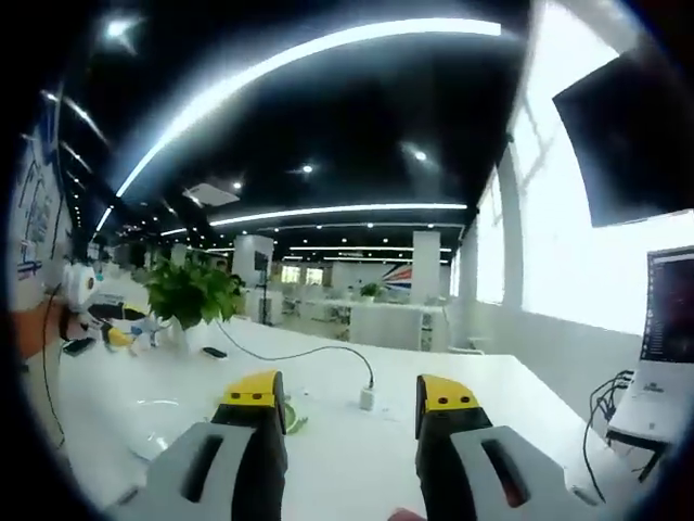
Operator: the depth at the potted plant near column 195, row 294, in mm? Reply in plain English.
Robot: The camera sees the potted plant near column 195, row 294 at a depth of 574 millimetres.
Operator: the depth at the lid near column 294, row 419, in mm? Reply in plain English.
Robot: The camera sees the lid near column 294, row 419 at a depth of 374 millimetres.
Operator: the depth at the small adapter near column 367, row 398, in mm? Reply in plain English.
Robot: The camera sees the small adapter near column 367, row 398 at a depth of 460 millimetres.
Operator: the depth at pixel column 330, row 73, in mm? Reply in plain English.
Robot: The camera sees pixel column 330, row 73 at a depth of 1619 millimetres.
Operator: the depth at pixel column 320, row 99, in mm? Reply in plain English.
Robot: The camera sees pixel column 320, row 99 at a depth of 1972 millimetres.
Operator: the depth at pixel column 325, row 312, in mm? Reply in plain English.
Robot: The camera sees pixel column 325, row 312 at a depth of 5059 millimetres.
